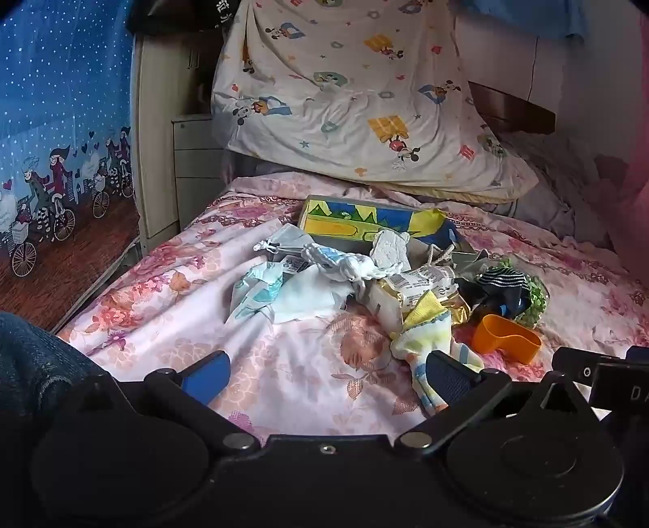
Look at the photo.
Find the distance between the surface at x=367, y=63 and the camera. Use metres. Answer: 0.978 m
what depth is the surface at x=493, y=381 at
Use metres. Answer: 0.083 m
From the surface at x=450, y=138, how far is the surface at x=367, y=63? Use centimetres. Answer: 50.8 cm
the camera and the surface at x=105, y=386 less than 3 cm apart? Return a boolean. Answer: false
